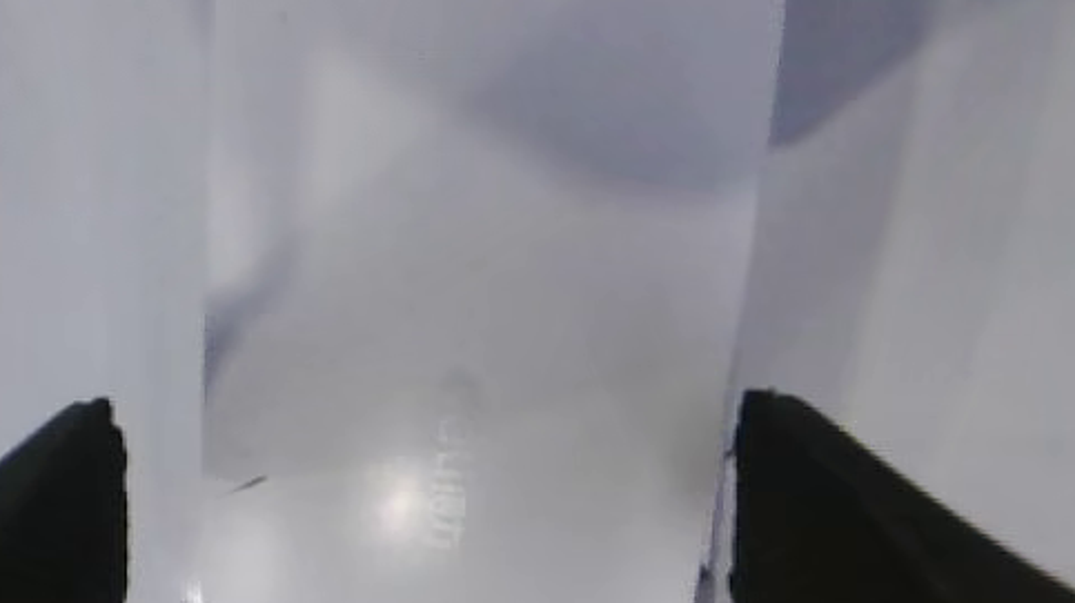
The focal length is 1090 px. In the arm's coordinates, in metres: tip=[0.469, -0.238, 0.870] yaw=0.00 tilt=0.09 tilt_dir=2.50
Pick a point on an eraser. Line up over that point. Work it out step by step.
Eraser: pixel (488, 190)
Going straight down, the gripper lands at: (427, 426)
Offset right in the image ≈ 0.007 m
Offset up in the image ≈ 0.028 m
Image right, in the arm's axes = (cos(yaw), sin(yaw)) = (cos(0.00), sin(0.00)) = (1.000, 0.000)
Image up, in the arm's axes = (-sin(yaw), cos(yaw)) = (0.000, 1.000)
Move = offset right × image right + offset up × image up = 0.007 × (1.000, 0.000) + 0.028 × (0.000, 1.000) = (0.007, 0.028) m
Goal = tip + move = (0.469, -0.238) + (0.007, 0.028) = (0.476, -0.210) m
Distance to move = √(0.007² + 0.028²) = 0.029 m
Lined up to begin with (within 0.02 m)? 0.029 ≥ 0.02, so no
